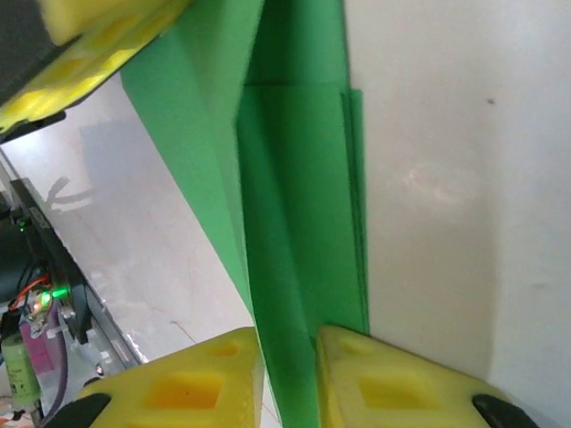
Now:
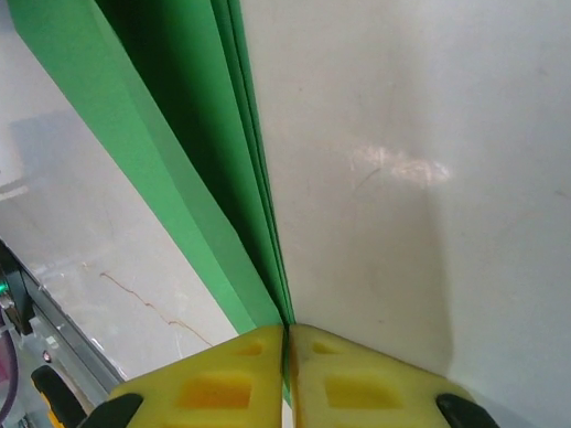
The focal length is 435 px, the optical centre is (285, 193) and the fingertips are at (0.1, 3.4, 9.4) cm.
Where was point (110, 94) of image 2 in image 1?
[200, 159]
